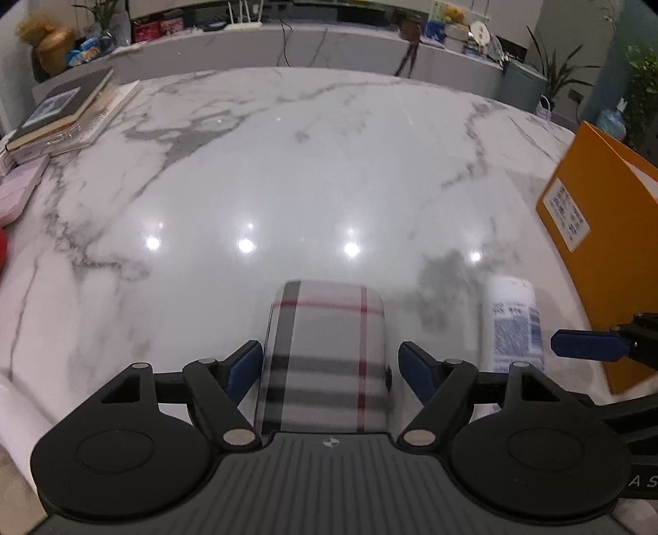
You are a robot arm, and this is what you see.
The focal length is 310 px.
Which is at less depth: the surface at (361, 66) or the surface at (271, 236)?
the surface at (271, 236)
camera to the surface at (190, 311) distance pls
approx. 17.5 cm
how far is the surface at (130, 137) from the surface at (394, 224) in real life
approx. 32.9 cm
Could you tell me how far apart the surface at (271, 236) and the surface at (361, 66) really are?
approx. 160.6 cm
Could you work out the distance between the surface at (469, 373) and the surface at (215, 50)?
approx. 179.6 cm
